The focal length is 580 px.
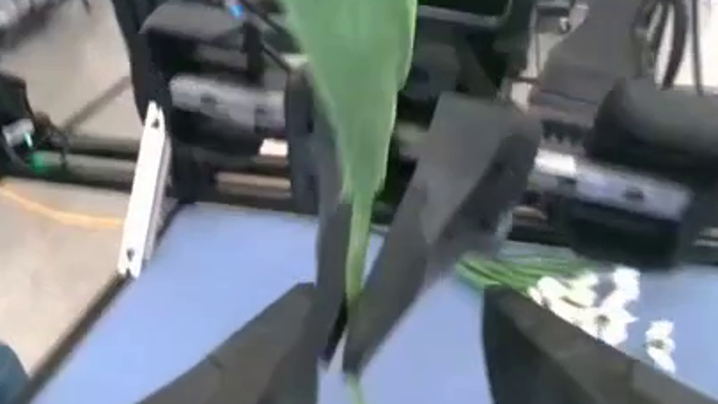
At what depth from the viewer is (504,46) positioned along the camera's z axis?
6.63 inches

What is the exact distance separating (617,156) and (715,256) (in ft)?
1.19

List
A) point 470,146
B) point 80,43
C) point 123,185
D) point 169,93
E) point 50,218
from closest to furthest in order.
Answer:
point 470,146 → point 169,93 → point 123,185 → point 50,218 → point 80,43

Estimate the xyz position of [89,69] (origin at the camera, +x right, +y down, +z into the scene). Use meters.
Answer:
(-1.316, -0.644, 2.765)

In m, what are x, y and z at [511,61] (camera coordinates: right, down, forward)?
(0.045, -0.042, 0.171)

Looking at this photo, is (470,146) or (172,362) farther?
(172,362)

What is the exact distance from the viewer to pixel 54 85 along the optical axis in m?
2.63

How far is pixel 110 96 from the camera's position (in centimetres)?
253.4

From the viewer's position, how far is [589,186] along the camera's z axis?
0.17 metres

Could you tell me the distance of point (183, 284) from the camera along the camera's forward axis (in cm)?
47.0

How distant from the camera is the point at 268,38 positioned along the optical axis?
19.4 cm

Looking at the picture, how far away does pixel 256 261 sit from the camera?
490 mm

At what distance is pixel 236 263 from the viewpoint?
489 mm

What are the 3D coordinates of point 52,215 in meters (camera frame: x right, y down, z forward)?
(-1.049, 0.046, 1.926)

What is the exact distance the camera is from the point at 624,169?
0.17 meters

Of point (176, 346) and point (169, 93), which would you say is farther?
point (176, 346)

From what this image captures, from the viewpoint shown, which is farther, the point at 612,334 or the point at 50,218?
the point at 50,218

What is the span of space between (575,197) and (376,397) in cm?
24.1

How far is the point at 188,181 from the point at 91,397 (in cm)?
23.0

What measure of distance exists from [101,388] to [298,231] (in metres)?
0.21

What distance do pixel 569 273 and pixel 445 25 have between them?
31.2 centimetres

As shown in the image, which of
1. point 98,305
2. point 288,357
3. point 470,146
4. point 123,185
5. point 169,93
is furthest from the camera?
point 123,185

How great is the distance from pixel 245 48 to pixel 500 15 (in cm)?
8.0
